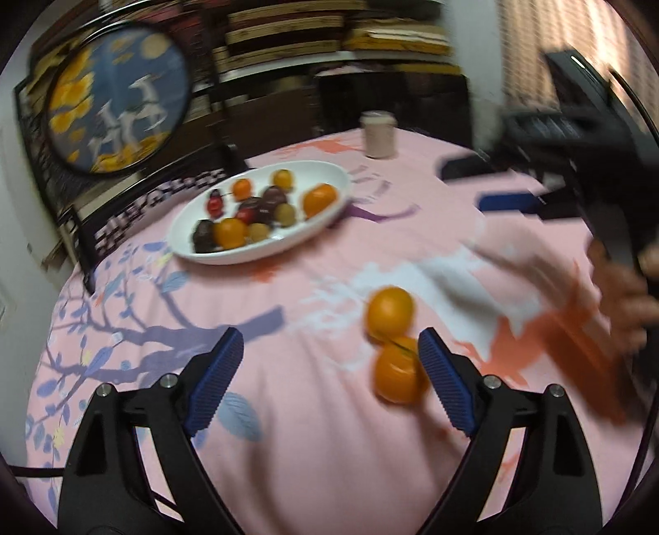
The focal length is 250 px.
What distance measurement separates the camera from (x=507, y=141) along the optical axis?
9.4 centimetres

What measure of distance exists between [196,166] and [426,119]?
1.408 metres

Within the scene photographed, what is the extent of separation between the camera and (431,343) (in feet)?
0.321

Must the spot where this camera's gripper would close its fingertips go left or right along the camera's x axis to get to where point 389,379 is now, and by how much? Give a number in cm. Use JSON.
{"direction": "right", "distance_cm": 3.2}

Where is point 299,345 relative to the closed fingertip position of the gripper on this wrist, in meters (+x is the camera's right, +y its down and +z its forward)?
(-0.022, 0.027, 0.048)

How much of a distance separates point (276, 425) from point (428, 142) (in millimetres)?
591

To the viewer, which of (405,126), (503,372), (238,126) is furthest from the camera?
(405,126)

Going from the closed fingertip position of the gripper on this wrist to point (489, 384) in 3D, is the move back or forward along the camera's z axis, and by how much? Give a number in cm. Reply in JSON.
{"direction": "back", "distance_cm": 6.5}

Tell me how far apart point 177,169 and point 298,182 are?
0.786ft

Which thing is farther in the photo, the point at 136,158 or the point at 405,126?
the point at 405,126

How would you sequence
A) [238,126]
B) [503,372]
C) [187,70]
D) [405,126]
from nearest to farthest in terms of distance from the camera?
[503,372]
[187,70]
[238,126]
[405,126]

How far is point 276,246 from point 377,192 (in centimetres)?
17.8

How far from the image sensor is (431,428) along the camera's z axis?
0.117 metres

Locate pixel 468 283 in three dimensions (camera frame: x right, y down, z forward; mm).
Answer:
(121, 20, 197)

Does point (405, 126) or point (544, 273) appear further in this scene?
point (405, 126)

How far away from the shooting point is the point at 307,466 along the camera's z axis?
110 mm

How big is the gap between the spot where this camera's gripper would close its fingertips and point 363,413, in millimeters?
62

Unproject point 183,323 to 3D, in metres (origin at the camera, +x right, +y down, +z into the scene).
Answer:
(-0.137, 0.059, 0.205)

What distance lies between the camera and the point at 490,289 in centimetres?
18.7

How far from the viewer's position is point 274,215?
0.281 m

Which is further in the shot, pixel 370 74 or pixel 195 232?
pixel 370 74

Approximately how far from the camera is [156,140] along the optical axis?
1.112 feet

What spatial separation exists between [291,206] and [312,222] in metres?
0.064

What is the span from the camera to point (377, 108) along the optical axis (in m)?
1.115

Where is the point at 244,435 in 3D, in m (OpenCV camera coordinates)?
(-0.055, 0.113, 0.128)

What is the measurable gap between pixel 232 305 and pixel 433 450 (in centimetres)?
19.8

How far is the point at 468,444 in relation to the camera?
0.332 ft
